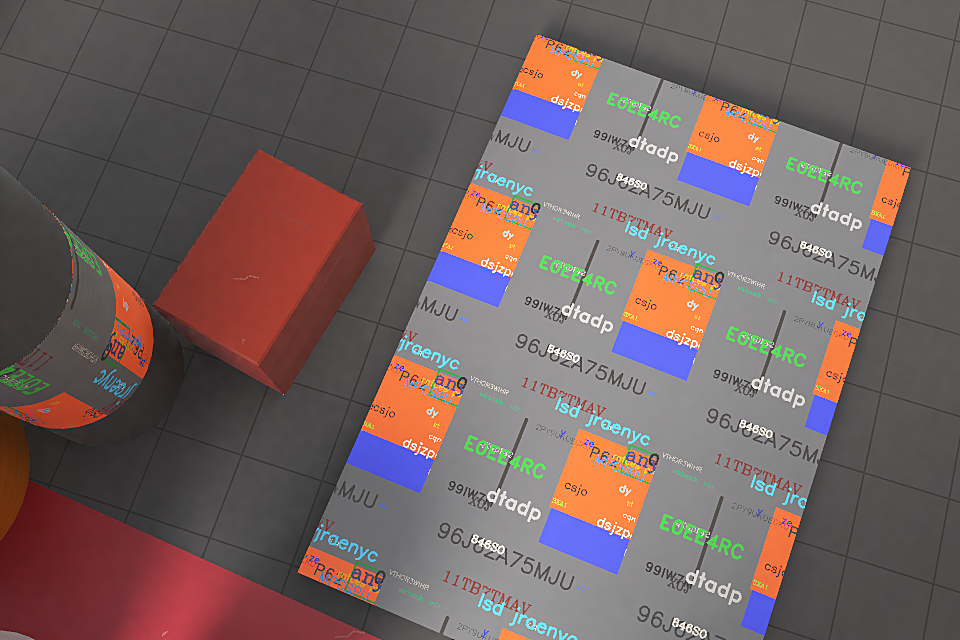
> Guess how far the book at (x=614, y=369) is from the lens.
about 391 millimetres
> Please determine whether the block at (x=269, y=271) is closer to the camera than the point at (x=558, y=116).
yes
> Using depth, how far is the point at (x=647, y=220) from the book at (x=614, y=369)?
about 64 millimetres
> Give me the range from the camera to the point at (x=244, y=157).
about 427 millimetres
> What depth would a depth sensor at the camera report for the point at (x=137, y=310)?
about 350 millimetres
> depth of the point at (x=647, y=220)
about 409 millimetres
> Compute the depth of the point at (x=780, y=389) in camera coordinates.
about 389 millimetres
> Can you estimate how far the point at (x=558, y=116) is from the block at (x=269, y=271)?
about 142 millimetres
